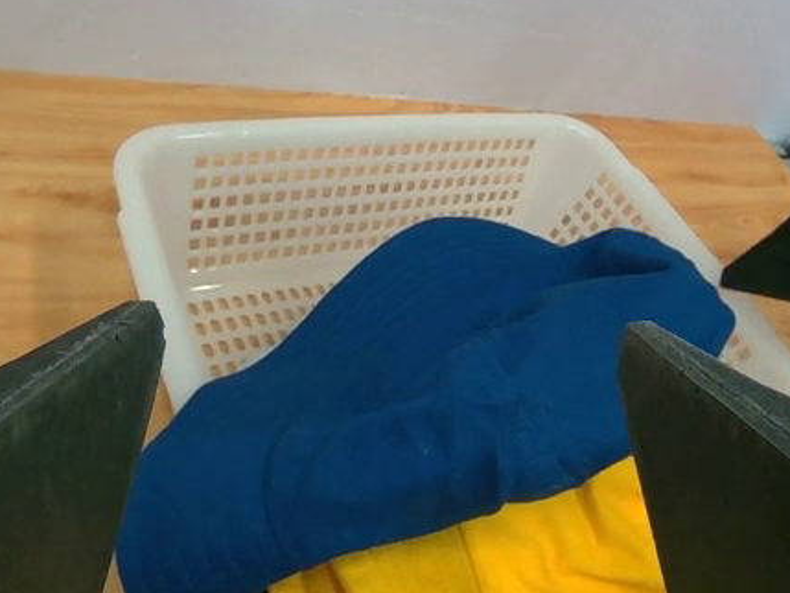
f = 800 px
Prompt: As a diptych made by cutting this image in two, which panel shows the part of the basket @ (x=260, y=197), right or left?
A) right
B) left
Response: B

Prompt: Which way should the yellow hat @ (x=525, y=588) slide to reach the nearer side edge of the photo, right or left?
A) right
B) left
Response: A

